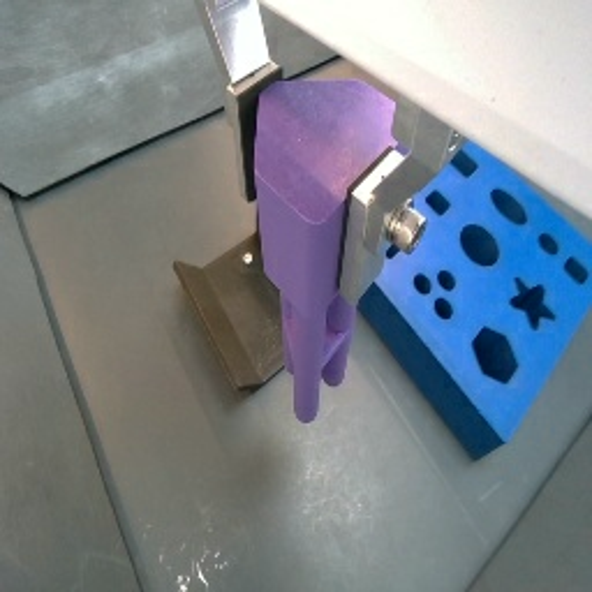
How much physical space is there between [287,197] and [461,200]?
35.6 cm

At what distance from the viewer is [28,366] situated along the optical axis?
12.12 inches

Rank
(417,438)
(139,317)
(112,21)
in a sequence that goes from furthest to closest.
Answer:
(112,21)
(139,317)
(417,438)

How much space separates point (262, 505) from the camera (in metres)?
0.309

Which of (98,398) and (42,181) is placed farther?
(42,181)

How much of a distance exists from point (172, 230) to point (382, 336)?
0.827 feet

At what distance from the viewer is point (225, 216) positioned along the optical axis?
431 millimetres

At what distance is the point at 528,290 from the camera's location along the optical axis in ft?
1.200

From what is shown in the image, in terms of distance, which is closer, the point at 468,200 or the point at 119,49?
the point at 468,200

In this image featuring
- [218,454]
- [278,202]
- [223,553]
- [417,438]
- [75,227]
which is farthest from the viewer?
[75,227]

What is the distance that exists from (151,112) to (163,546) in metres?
0.379

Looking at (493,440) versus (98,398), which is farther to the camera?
(98,398)

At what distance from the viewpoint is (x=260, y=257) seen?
0.403 m

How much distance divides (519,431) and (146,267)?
1.331 ft

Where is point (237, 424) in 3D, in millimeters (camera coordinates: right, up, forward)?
(-49, -90, 335)

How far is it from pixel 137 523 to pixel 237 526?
0.268 ft

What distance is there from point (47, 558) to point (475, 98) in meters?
0.310

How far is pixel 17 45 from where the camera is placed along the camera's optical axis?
0.396 metres

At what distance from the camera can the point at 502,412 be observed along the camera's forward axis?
12.14 inches

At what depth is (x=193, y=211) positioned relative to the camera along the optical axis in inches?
16.90

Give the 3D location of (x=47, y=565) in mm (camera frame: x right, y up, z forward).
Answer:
(-162, -136, 240)

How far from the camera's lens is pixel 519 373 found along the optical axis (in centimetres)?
32.5

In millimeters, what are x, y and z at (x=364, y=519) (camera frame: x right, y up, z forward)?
(65, -146, 312)
